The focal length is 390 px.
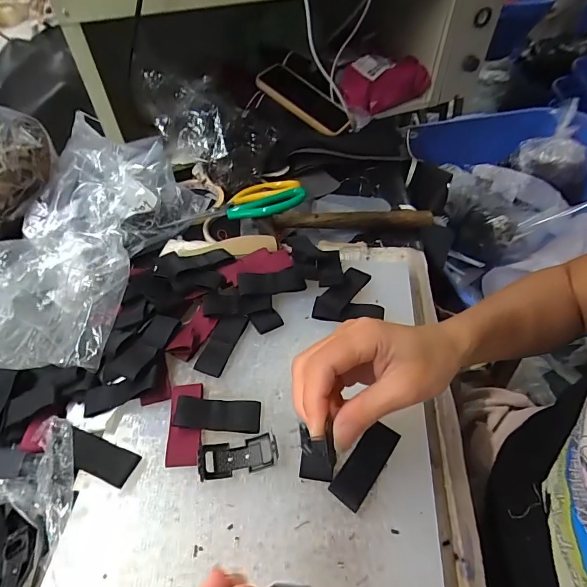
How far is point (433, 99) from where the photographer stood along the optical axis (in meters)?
0.74

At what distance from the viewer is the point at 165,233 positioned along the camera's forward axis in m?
0.51

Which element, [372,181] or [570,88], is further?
[570,88]

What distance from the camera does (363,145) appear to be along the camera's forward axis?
0.63 meters

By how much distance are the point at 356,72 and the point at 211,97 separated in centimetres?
26.0

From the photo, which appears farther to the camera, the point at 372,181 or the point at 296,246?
the point at 372,181

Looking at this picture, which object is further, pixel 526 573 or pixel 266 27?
pixel 266 27

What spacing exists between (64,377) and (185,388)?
0.11m

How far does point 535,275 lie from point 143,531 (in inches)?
15.53

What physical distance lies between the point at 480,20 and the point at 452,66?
74 millimetres

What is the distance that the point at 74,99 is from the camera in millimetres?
677

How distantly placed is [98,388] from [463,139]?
913mm

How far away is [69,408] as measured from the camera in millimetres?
353

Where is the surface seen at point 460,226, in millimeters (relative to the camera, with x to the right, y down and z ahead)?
(340, -138, 805)

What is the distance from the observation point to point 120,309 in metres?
0.38

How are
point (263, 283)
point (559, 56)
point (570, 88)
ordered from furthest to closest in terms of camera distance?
point (559, 56) > point (570, 88) > point (263, 283)

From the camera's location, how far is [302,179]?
61.0cm

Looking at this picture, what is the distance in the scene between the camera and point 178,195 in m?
0.52

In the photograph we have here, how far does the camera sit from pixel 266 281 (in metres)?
0.39

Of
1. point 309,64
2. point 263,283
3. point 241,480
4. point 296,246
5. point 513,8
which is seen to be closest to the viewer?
point 241,480

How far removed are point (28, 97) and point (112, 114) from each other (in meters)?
0.25

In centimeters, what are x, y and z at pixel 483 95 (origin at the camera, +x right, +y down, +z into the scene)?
(106.4, -110.5, 220.5)

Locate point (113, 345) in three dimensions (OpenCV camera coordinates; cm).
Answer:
(-15.6, 4.5, 34.3)
